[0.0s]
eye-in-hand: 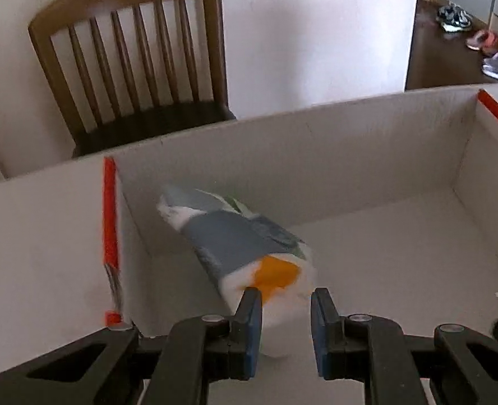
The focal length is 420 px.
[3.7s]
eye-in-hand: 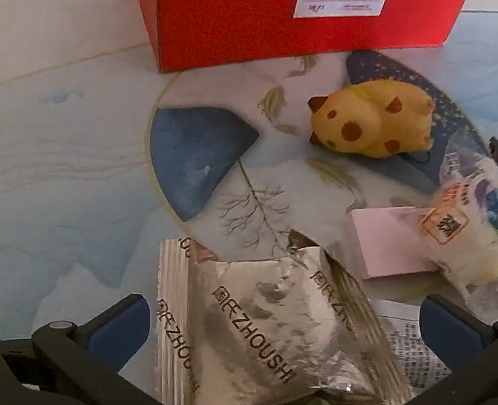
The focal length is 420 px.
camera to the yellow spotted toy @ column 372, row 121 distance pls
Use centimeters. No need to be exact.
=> The yellow spotted toy @ column 372, row 121 sits about 24 cm away.
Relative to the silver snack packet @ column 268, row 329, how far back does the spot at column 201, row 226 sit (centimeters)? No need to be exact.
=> The spot at column 201, row 226 is farther by 7 cm.
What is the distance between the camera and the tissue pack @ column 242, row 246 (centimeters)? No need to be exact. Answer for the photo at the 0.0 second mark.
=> 23 cm.
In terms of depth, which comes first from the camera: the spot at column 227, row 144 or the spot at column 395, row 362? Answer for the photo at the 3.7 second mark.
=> The spot at column 395, row 362, it seems.
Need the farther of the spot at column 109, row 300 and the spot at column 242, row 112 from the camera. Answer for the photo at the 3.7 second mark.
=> The spot at column 242, row 112 is more distant.
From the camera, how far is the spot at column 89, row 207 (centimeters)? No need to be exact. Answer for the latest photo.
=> Close to 23 cm.
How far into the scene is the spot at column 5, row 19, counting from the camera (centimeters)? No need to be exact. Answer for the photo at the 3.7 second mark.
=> It's roughly 35 cm from the lens.
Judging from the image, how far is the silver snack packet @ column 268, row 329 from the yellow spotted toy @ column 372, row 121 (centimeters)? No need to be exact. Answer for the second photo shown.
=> Best guess: 14 cm.
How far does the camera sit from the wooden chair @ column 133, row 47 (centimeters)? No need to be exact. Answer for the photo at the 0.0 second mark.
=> Depth: 98 cm.
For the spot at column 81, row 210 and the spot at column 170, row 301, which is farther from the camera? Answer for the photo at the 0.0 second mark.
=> The spot at column 81, row 210, by depth.
